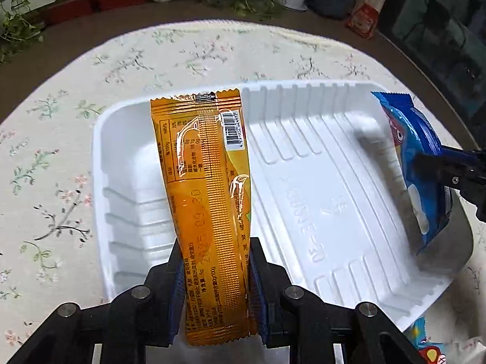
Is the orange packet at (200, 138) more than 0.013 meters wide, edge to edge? yes
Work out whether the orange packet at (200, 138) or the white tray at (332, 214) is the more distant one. the white tray
